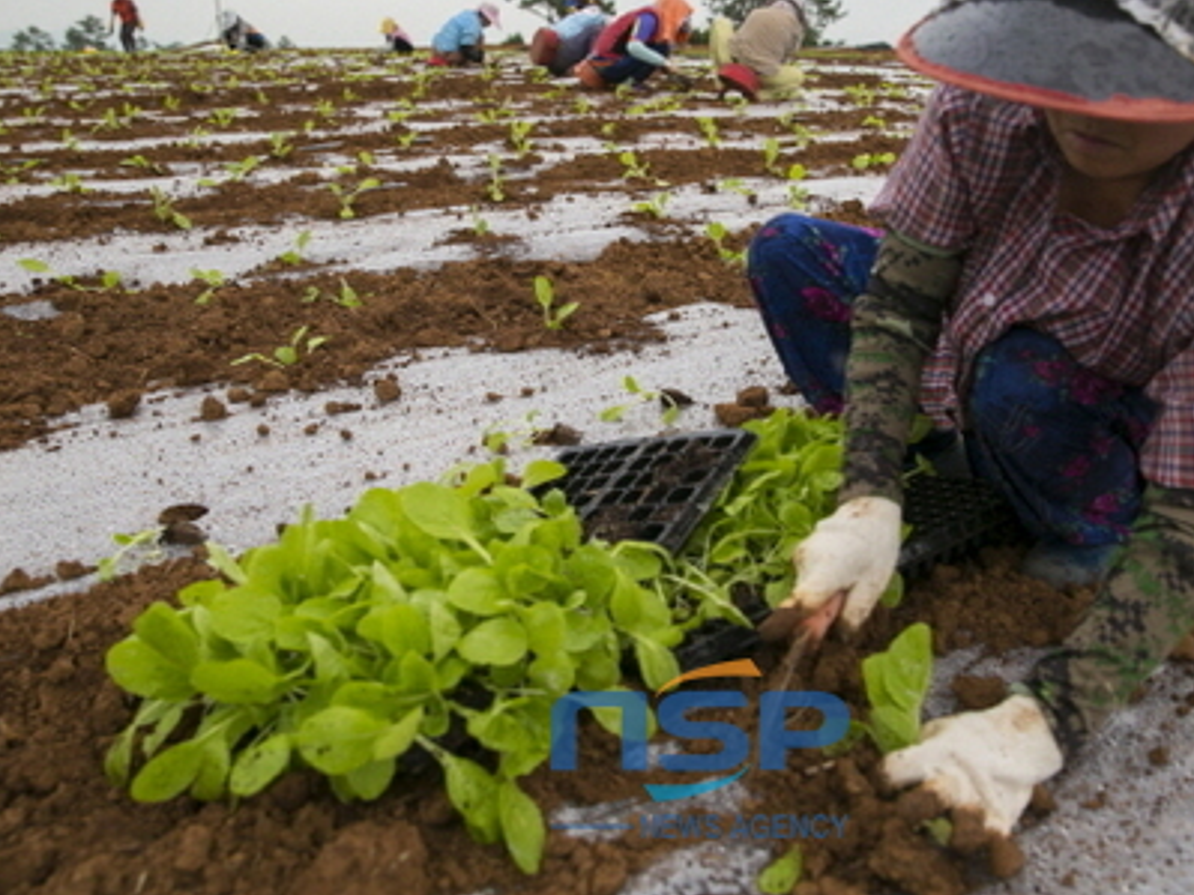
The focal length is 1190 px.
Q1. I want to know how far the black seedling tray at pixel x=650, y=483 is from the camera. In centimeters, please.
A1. 115.6 centimeters

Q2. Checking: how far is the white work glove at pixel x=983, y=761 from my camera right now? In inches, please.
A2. 30.8 inches

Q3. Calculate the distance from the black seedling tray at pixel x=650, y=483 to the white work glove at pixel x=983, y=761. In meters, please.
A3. 0.462 meters

